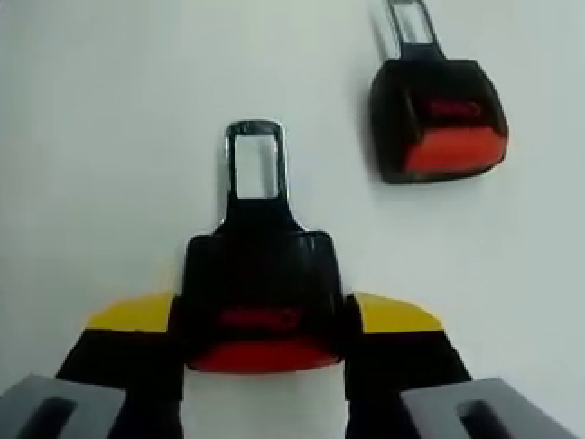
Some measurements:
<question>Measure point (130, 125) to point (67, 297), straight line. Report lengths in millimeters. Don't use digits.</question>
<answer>Seventy-seven millimetres</answer>
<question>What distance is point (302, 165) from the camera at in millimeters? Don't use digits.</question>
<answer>One hundred fifty-one millimetres</answer>
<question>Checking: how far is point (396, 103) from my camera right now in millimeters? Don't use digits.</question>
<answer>One hundred thirty-five millimetres</answer>
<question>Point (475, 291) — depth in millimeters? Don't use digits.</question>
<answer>One hundred forty-eight millimetres</answer>
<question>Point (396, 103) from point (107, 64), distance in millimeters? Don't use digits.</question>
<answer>One hundred twenty-eight millimetres</answer>
